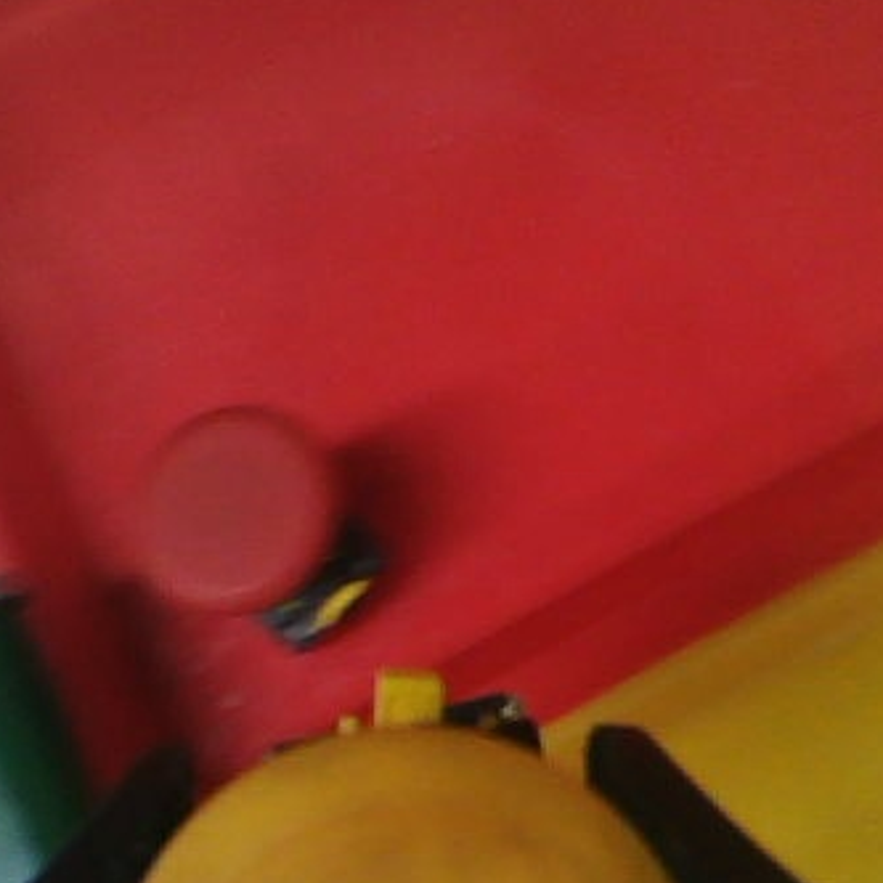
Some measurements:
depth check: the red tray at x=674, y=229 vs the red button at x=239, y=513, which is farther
the red tray
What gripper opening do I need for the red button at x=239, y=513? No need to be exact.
about 4 centimeters
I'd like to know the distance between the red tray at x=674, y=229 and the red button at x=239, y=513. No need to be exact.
about 15 centimeters
